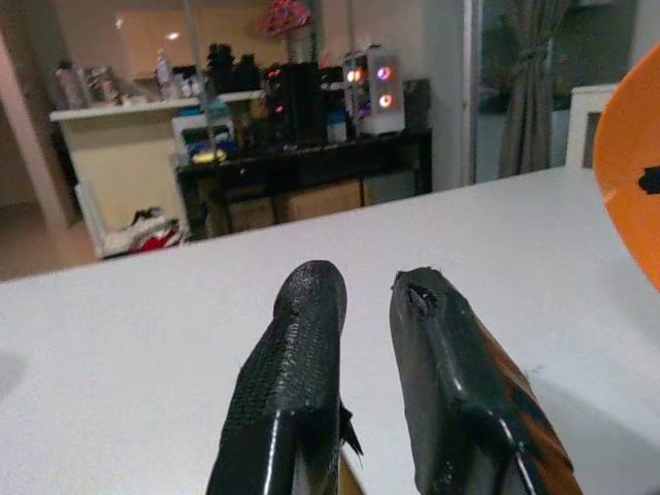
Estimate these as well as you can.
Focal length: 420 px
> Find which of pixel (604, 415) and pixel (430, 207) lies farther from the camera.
pixel (430, 207)
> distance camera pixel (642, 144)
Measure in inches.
9.7
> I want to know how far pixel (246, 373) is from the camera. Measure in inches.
2.7
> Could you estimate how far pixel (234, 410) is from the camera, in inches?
2.5
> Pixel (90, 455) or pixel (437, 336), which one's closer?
pixel (437, 336)
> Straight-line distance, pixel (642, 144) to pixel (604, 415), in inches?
7.8
